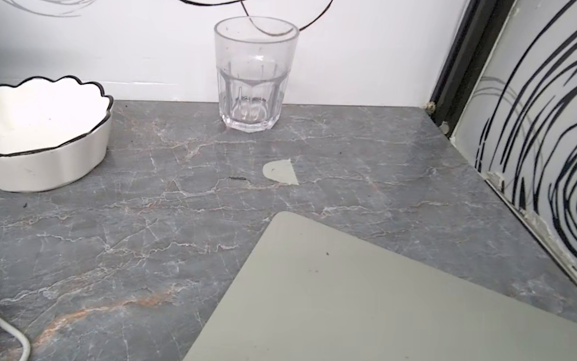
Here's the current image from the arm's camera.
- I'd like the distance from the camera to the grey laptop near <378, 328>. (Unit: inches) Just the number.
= 8.7
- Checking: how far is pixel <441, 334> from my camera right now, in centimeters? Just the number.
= 22.6
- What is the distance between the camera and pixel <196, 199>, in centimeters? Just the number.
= 30.1
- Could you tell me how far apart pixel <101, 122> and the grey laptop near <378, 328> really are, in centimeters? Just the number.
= 25.3
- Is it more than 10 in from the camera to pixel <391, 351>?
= No.
